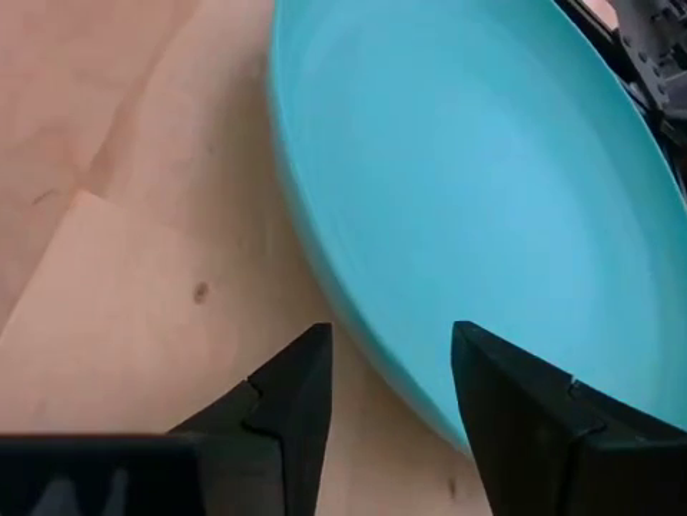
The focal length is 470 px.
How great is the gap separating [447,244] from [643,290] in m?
0.127

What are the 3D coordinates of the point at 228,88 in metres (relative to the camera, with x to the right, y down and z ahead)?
(-0.038, -0.056, 0.152)

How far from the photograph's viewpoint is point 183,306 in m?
0.120

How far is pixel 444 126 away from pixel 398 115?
0.086ft

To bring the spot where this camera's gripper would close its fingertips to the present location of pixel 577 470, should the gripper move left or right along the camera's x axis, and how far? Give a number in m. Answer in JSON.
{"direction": "right", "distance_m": 0.019}

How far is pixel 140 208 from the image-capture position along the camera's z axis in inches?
4.82

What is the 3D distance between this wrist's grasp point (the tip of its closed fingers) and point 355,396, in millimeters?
38

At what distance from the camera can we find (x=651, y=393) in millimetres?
195

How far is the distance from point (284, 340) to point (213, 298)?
0.075ft

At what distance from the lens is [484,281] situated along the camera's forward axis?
0.181m

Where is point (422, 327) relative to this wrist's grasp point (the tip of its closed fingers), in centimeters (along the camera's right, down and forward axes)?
(1.5, 0.4, 4.4)

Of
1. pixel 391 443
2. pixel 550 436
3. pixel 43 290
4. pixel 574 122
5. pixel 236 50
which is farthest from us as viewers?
pixel 574 122

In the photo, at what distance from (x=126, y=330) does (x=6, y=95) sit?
0.066 metres

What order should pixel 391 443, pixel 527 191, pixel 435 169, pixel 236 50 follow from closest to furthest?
pixel 391 443 < pixel 236 50 < pixel 435 169 < pixel 527 191

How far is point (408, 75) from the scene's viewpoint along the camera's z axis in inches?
7.68

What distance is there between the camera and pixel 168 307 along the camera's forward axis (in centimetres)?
11.8

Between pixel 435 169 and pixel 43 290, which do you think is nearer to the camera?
pixel 43 290

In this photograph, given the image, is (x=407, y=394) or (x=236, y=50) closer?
(x=407, y=394)

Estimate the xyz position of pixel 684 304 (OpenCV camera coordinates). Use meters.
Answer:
(0.169, 0.023, 0.226)

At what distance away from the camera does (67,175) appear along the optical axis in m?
0.115

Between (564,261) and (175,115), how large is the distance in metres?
0.178

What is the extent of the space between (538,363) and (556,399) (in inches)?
0.59

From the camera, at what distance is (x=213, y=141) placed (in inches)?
5.58

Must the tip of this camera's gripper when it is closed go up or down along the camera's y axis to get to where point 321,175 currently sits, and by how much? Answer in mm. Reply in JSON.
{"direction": "up", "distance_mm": 46}

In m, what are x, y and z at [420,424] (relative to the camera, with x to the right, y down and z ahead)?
(0.024, 0.053, 0.147)

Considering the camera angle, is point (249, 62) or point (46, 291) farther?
point (249, 62)

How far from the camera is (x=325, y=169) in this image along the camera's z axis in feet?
0.500
